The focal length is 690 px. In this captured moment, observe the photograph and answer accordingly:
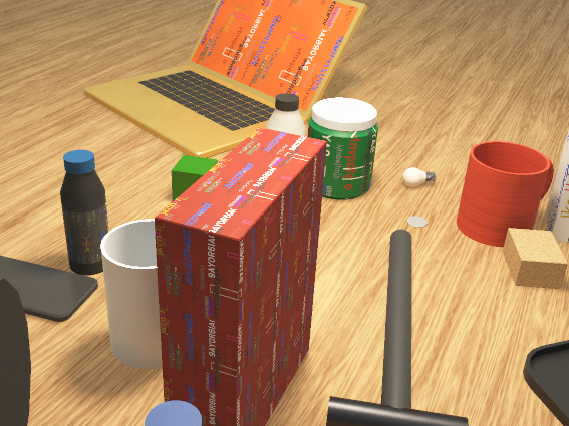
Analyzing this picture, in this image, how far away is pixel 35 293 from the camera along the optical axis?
68.8cm

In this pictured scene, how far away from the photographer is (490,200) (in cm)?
79.8

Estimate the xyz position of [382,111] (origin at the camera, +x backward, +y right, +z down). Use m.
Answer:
(-1.176, 0.168, -0.173)

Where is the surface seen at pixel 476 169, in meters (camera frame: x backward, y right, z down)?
(-0.801, 0.222, -0.050)

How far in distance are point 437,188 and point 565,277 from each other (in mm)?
224

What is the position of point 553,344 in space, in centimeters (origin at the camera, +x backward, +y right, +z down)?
(-65.6, 25.4, 12.4)

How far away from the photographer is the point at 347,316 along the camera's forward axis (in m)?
0.69

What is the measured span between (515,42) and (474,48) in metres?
0.13

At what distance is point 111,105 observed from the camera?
43.87 inches

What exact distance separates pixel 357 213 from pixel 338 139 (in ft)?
0.32

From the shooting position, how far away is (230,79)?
1225 millimetres

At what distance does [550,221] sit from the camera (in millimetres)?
853

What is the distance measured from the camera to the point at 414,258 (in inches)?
31.16

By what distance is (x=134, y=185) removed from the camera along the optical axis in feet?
2.98

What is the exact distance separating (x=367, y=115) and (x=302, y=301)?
1.158 ft

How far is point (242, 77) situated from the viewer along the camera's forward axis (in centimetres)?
120.8
